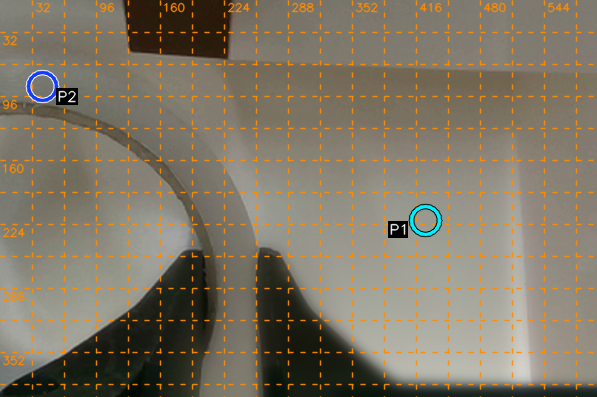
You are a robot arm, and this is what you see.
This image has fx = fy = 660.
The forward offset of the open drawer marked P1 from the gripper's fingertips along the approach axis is 6 cm.
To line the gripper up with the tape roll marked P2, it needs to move 3 cm left.
